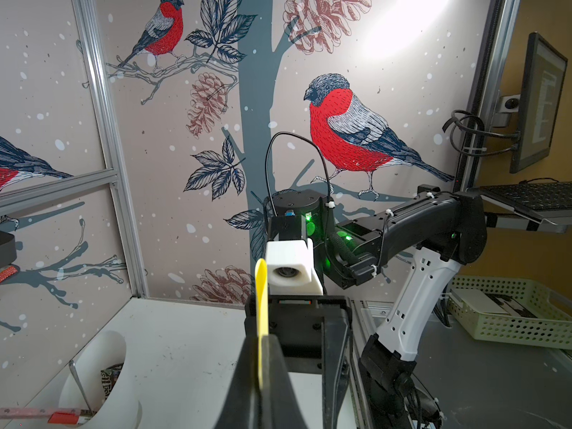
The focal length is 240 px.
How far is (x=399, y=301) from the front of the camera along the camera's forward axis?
491mm

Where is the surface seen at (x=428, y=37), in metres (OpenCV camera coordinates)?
(0.340, -0.401, 0.607)

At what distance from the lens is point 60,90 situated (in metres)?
0.557

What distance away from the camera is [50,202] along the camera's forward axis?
1.844ft

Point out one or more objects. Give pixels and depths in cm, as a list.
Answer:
- paper [262,297]: 10.2 cm

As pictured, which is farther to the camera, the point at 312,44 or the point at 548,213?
the point at 312,44

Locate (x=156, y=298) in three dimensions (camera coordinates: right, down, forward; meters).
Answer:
(-0.504, 0.303, 0.894)

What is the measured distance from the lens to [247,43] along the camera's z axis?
0.619 m

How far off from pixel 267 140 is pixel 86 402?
671mm

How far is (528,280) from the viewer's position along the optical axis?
33.68 inches

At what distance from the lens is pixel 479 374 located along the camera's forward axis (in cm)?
62.5

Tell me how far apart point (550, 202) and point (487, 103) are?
0.245 metres

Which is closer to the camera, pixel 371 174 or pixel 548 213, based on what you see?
pixel 548 213

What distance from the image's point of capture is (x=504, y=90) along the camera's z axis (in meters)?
0.627

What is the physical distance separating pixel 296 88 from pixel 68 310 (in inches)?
33.59

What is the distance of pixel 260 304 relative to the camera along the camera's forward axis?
99 mm

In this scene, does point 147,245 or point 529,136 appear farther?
point 147,245

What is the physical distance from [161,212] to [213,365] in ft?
1.553
